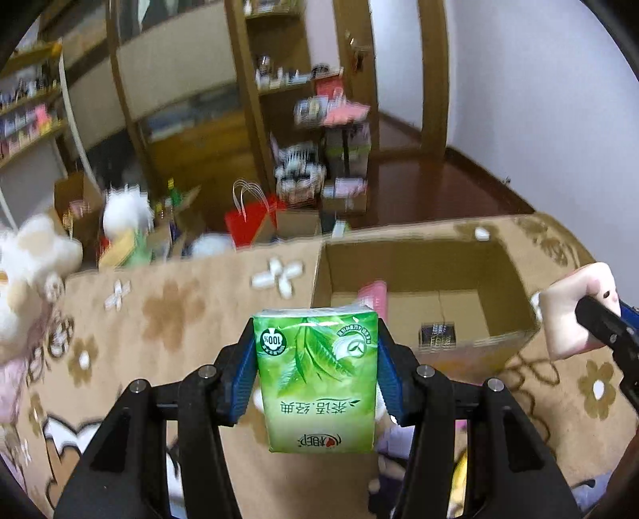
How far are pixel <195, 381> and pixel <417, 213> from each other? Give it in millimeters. Close to 1413 mm.
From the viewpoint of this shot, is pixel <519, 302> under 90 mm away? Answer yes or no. No
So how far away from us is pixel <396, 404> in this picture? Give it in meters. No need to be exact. Depth: 0.07 m.
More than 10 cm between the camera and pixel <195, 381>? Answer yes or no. No
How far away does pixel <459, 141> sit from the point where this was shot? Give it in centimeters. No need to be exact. Around 168 cm.
